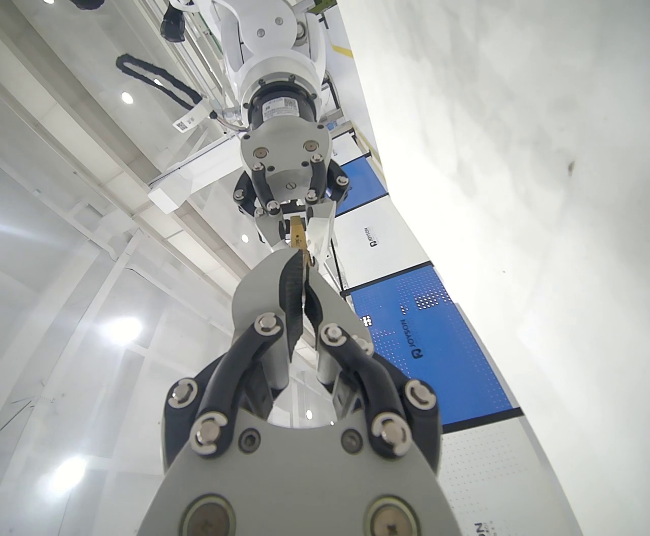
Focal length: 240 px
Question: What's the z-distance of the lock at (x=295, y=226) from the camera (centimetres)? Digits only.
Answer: 15.7

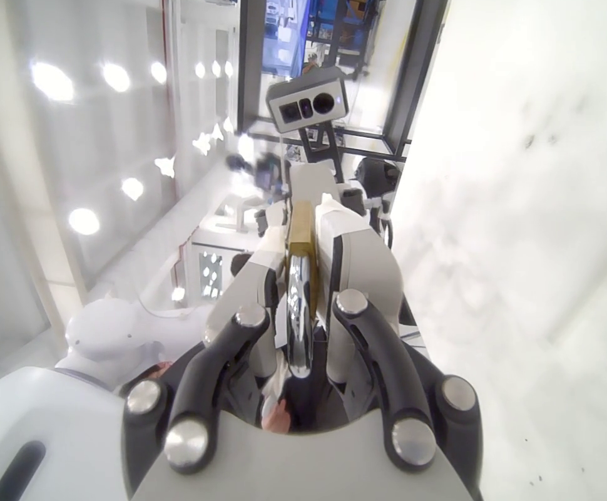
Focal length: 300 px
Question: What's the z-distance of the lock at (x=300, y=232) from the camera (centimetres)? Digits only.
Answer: 11.2

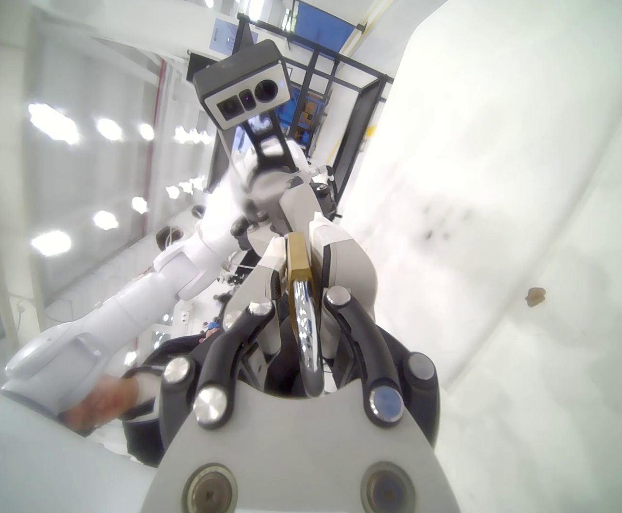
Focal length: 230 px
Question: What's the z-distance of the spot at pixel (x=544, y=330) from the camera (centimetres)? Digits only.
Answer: 13.7

